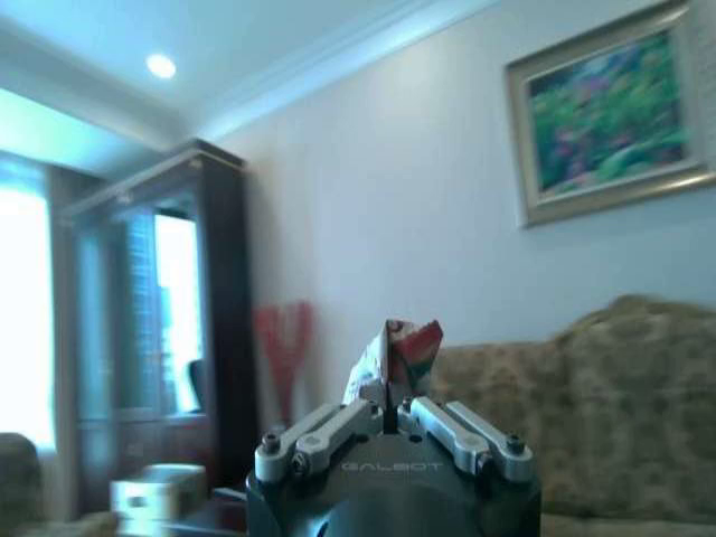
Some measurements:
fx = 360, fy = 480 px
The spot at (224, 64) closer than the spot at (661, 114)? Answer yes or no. no
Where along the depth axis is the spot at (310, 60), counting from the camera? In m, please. 2.45 m
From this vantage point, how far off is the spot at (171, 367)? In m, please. 2.37 m
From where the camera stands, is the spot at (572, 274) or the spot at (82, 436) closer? the spot at (572, 274)
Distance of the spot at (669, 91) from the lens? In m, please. 1.57 m
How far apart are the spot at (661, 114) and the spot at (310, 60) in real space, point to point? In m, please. 1.95 m
